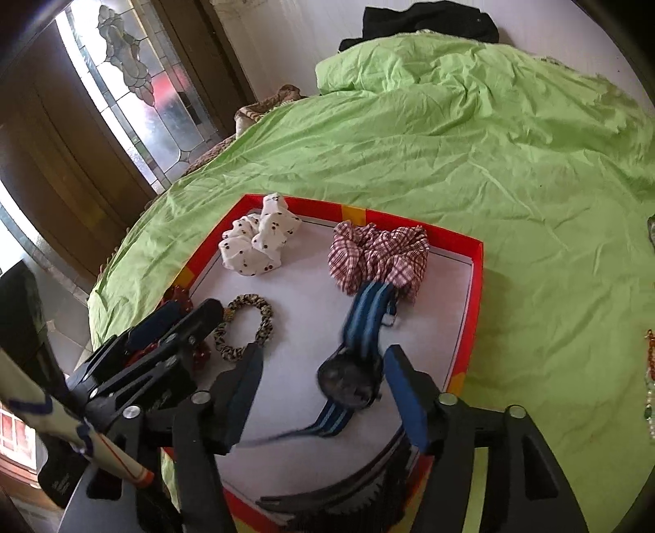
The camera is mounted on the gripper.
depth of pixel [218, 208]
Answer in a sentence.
The camera is 33.3 cm from pixel [218, 208].
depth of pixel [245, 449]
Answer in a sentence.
The camera is 15.1 cm from pixel [245, 449].
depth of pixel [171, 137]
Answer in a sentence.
The camera is 70.6 cm from pixel [171, 137].
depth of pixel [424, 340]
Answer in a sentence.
The camera is 17.2 cm from pixel [424, 340].
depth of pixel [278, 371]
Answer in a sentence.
The camera is 18.3 cm from pixel [278, 371].
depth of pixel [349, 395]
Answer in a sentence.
The camera is 14.0 cm from pixel [349, 395].
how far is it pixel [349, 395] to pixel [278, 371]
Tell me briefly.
Close to 6.6 cm.
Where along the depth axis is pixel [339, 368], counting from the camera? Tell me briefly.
Depth: 14.5 cm.
